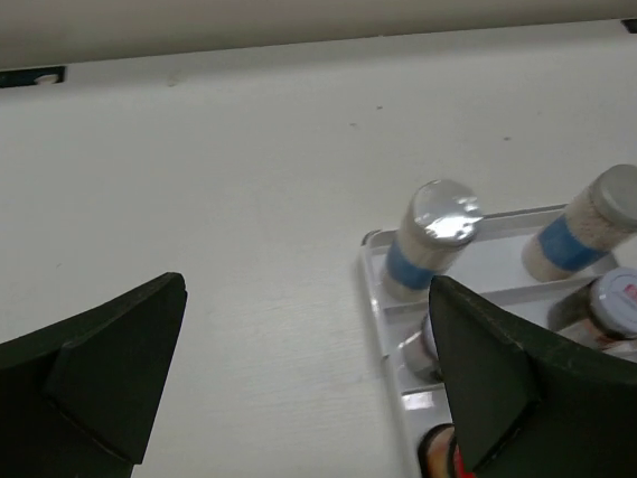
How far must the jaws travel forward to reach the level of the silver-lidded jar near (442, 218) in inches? 5.8
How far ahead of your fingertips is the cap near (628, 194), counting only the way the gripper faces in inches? 7.0
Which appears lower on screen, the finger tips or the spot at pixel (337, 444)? the spot at pixel (337, 444)
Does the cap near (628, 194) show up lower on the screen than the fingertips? no
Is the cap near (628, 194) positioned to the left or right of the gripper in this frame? right
